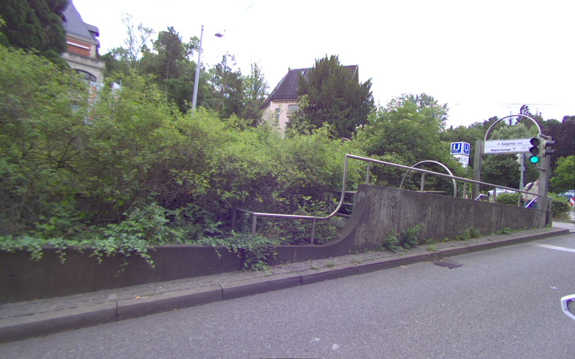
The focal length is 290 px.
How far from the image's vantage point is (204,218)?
4842 mm

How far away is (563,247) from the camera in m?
7.05

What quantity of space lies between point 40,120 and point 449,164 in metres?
11.8

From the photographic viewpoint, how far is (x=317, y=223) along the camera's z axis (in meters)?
6.33

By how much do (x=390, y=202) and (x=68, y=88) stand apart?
6.18 metres

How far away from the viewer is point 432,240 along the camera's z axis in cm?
669

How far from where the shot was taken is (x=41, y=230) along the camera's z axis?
3971 millimetres

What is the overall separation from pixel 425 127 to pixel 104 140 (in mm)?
10507

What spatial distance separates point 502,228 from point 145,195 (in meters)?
9.09

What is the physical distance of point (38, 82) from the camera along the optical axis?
452 centimetres

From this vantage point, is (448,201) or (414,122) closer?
(448,201)

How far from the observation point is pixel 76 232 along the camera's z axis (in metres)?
4.74

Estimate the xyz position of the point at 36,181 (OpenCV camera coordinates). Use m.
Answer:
(-3.43, 0.00, 4.00)

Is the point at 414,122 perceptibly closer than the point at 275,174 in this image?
No

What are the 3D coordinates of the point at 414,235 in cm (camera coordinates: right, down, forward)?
(271, 114, 644)

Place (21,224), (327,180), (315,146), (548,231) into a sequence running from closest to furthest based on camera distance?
(21,224) → (315,146) → (327,180) → (548,231)

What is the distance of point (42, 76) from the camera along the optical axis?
437 centimetres

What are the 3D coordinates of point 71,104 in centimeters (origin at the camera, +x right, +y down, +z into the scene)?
(-345, -118, 466)

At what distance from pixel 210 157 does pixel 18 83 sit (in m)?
2.80

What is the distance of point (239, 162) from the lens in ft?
16.6

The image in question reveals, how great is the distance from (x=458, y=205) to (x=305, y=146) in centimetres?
415

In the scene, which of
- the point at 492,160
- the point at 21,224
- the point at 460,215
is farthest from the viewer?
the point at 492,160

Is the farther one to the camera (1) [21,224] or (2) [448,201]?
(2) [448,201]
